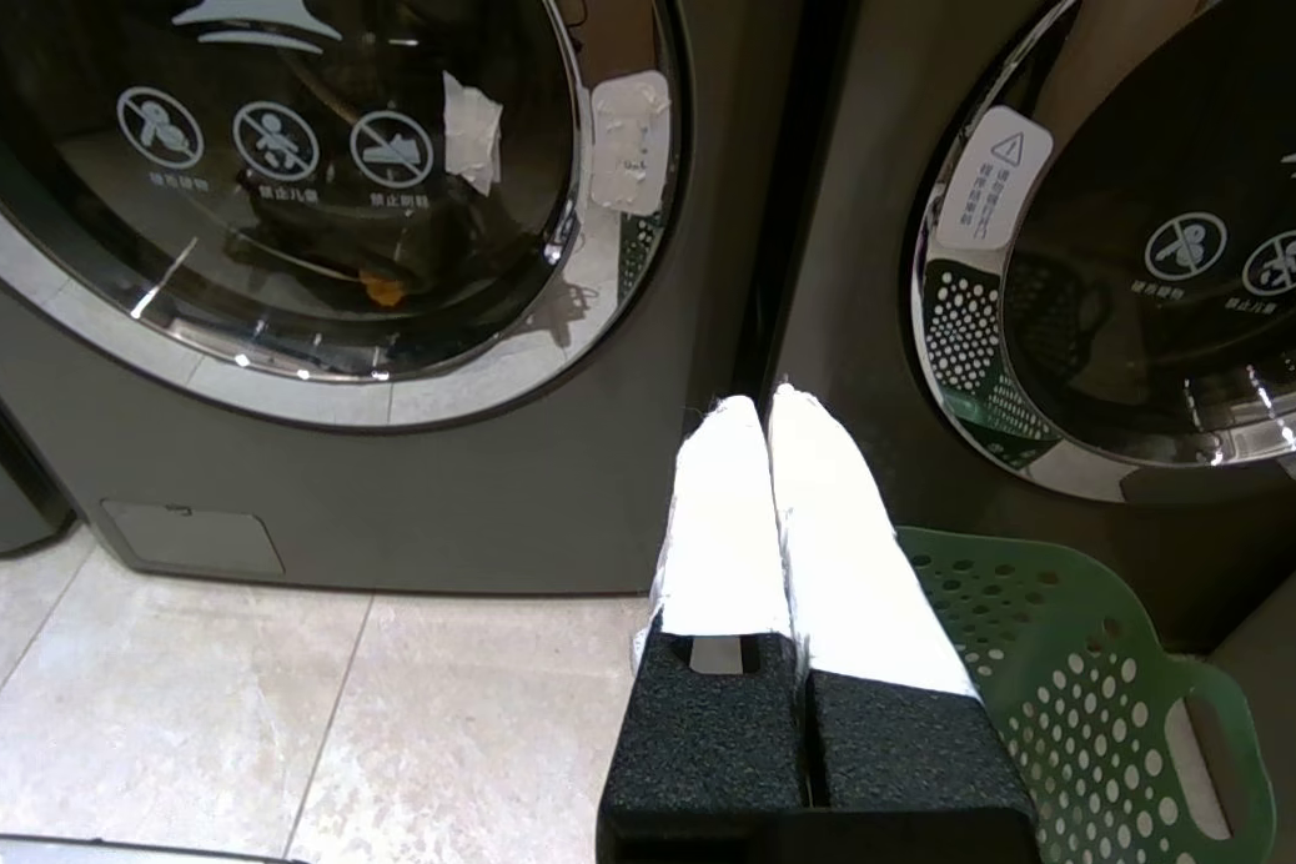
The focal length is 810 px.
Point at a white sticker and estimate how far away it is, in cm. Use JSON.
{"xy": [1003, 160], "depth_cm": 51.1}
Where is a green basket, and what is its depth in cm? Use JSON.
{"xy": [1041, 616], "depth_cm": 73.9}
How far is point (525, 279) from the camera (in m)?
0.62
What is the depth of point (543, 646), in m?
0.93
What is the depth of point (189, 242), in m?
0.60
